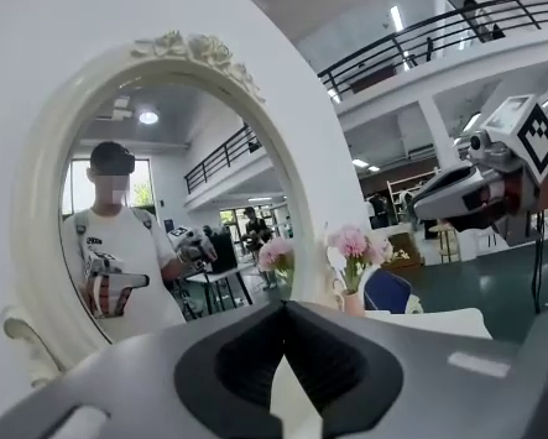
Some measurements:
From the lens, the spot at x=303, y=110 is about 610 mm away.
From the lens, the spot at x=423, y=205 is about 176 mm away.
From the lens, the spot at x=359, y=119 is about 2386 mm away.
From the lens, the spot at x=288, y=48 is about 748 mm away.
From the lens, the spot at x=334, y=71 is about 2617 mm away.
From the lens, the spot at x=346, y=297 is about 433 mm away.
